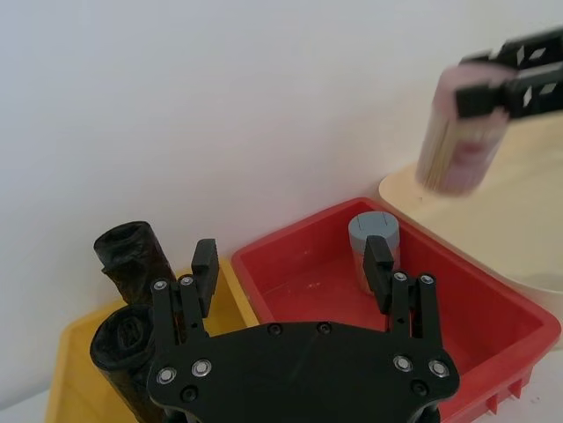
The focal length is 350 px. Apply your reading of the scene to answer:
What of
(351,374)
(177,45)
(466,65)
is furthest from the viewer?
(177,45)

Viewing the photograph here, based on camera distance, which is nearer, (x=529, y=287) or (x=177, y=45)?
(x=529, y=287)

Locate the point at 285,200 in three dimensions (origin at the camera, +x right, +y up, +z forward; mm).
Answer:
(6, 14, 399)

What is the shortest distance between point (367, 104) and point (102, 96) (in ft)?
0.907

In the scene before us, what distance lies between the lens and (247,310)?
309 millimetres

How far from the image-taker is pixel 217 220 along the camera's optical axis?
1.223ft

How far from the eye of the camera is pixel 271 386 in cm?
9.8

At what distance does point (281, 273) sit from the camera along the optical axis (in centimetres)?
40.1

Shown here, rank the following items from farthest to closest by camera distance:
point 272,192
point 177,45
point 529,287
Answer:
point 272,192 → point 177,45 → point 529,287

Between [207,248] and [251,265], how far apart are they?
0.738 ft

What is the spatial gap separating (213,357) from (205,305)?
0.040 m

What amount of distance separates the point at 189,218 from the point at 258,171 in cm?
8.8

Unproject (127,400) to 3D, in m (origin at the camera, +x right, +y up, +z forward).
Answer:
(-0.085, -0.104, 0.190)

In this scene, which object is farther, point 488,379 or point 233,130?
point 233,130

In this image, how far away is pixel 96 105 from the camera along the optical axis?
11.56 inches

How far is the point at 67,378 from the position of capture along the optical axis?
12.12 inches

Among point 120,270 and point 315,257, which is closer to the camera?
point 120,270

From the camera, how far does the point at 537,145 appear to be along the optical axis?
0.507 metres

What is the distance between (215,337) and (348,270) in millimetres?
322

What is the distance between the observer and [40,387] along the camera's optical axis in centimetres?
36.6

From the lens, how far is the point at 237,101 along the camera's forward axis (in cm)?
34.2

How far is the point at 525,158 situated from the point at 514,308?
361 millimetres

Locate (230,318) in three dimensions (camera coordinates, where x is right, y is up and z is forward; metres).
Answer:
(-0.055, -0.114, 0.374)
